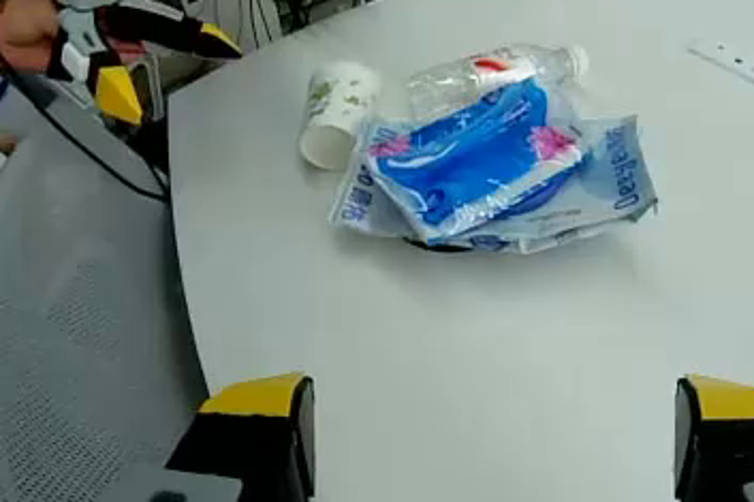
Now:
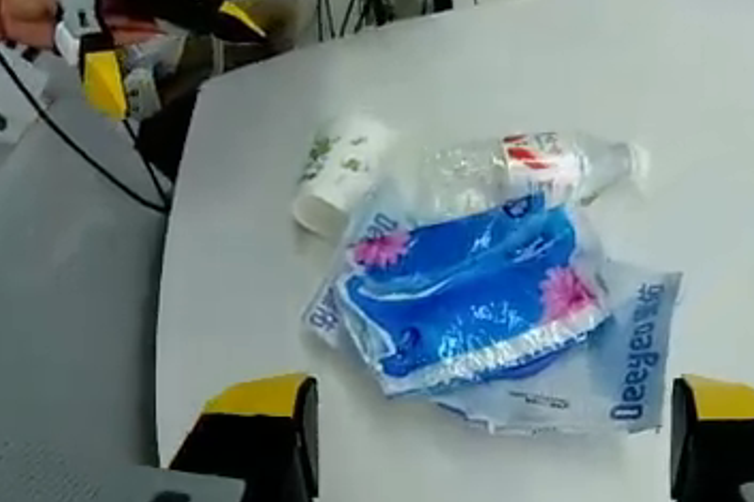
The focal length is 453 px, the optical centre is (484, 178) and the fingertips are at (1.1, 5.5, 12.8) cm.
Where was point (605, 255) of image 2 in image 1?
[573, 110]
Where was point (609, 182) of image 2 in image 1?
[558, 80]
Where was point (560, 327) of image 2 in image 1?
[554, 163]
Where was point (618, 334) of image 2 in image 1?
[599, 163]
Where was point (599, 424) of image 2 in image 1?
[607, 217]
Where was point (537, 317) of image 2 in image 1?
[533, 161]
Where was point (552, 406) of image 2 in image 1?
[567, 215]
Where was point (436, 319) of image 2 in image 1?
[454, 178]
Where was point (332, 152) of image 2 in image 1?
[333, 92]
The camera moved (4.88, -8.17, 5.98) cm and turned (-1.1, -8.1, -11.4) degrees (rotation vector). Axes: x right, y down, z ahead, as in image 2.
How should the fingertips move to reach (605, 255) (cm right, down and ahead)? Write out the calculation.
In image 1: (573, 110)
Lens distortion: small
Corrected for the turn = (573, 110) rotated by (1.1, 8.1, 11.4) degrees = (655, 124)
Shift in y = 124 − 255 = -131 px
Pixels from centre = 124 − 178 = -54 px
Depth = (focal length × move down − pixels from centre × move ahead) ÷ shift = (453 × (-8.17) − (-54) × 5.98) ÷ (-131) = (-3701.01 − (-322.92)) ÷ (-131) = -3378.09 ÷ (-131) = 25.8 cm
Right of the camera ≈ 7.1 cm
Down from the camera ≈ 4.5 cm
From the fingertips = (right, down, depth) − fingertips = (7.1, 4.5, 25.8) − (1.1, 5.5, 12.8) = (6.0, -1.0, 13.0) cm
Between the fingers? no
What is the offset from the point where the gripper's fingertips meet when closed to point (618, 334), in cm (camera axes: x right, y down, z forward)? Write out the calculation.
In image 1: (599, 163)
Lens distortion: too large to triangulate
Estimated depth ≈ 22.6 cm
Right of the camera ≈ 7.2 cm
Down from the camera ≈ 8.4 cm
From the fingertips = (right, down, depth) − fingertips = (7.2, 8.4, 22.6) − (1.1, 5.5, 12.8) = (6.1, 2.9, 9.8) cm
Between the fingers? no
